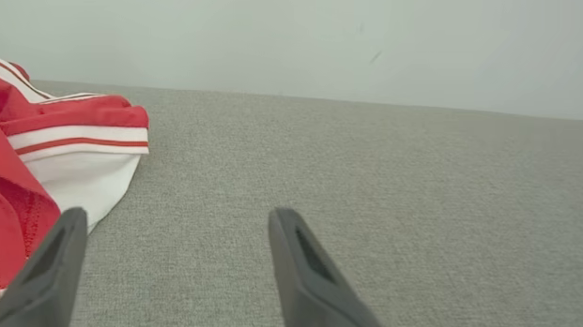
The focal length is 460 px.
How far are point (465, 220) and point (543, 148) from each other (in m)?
0.17

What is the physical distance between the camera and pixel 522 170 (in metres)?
0.41

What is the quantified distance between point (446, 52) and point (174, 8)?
0.37 meters

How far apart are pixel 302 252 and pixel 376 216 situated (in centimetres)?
21.8

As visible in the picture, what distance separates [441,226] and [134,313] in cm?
19.9

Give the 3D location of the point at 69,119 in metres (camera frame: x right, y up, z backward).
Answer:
(-0.120, 0.025, -0.233)

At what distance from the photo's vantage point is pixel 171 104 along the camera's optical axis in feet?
1.24

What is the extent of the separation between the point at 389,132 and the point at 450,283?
16.8 cm

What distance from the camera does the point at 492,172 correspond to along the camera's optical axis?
0.39 m

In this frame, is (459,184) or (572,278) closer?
(572,278)

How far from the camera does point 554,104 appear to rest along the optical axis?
78.5cm

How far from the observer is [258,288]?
0.23 metres

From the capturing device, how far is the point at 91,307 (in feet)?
0.64

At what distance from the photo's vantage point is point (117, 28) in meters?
0.53

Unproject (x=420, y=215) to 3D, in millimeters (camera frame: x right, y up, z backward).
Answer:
(78, -33, -319)

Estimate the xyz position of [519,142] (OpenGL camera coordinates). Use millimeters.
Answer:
(192, 17, -457)

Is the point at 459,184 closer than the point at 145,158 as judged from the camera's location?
No

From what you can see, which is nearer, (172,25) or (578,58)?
(172,25)

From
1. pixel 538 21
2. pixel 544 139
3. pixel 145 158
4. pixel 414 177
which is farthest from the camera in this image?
pixel 538 21

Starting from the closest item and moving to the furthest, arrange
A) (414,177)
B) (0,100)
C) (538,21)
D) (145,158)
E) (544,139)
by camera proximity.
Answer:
(0,100) < (145,158) < (414,177) < (544,139) < (538,21)

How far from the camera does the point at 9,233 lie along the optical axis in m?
0.18

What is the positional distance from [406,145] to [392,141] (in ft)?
0.03

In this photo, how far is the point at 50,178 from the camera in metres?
0.23
